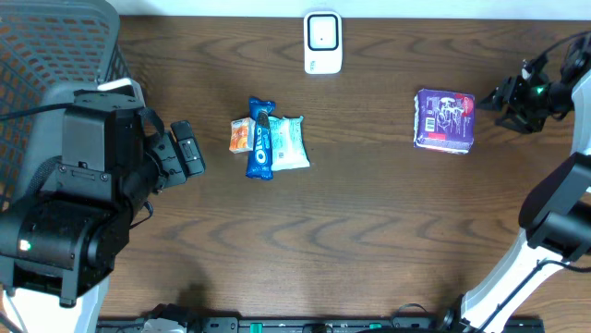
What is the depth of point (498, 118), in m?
0.866
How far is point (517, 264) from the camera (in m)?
0.587
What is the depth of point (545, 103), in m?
0.716
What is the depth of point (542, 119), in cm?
78.1
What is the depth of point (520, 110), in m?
0.760
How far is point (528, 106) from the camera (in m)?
0.745
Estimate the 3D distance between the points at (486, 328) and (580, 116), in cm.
34.9
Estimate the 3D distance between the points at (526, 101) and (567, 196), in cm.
29.3
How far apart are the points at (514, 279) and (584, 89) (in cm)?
28.7
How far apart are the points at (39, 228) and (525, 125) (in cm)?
78.1
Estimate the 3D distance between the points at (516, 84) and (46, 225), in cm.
76.2
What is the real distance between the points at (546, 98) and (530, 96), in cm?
3.0
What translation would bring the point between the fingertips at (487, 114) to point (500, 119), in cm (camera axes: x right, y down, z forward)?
2.5, 1.2, -0.2
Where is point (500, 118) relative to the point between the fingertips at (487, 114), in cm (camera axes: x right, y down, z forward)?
2.7, 1.0, -0.3
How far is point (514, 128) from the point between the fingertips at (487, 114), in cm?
6.7
